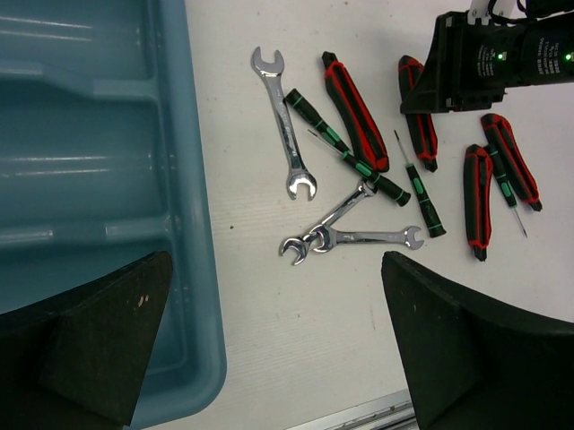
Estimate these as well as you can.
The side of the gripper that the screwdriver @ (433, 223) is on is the right.
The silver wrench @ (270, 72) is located 307 millimeters from the end effector's fingertips.
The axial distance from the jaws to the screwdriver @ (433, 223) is 187 millimeters.
